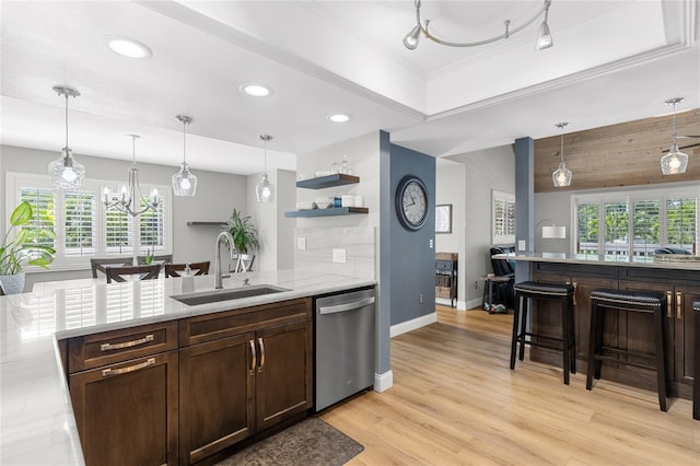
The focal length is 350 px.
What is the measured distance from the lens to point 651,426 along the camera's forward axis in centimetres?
232

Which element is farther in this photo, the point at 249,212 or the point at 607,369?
the point at 249,212

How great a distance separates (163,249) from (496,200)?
20.2 ft

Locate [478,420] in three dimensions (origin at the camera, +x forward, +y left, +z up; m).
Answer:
(2.41, -0.89, -1.29)

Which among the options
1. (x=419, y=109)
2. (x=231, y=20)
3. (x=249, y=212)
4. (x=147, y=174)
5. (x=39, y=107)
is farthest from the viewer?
(x=249, y=212)

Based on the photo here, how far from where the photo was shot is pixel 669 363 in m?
2.71

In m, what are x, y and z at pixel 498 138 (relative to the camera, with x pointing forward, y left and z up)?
(3.64, -1.54, 0.98)

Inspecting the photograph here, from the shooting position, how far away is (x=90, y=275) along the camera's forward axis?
5535mm

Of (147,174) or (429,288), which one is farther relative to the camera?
(147,174)

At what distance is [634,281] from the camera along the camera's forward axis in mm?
2918

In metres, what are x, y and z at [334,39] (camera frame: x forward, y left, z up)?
(2.06, 0.09, 1.14)

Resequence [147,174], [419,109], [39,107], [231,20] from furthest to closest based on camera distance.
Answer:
[147,174]
[39,107]
[419,109]
[231,20]

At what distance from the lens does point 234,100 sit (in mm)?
2387

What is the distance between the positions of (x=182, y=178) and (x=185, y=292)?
1.15 m

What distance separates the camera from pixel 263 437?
2.22m

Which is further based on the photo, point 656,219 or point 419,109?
point 656,219

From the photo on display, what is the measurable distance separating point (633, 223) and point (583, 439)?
6.42 m

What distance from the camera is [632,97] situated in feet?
8.21

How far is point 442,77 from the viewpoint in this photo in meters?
2.75

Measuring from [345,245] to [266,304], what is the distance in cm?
121

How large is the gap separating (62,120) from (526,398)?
5235mm

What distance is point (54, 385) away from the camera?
0.90m

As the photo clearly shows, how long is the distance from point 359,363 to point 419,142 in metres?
2.37
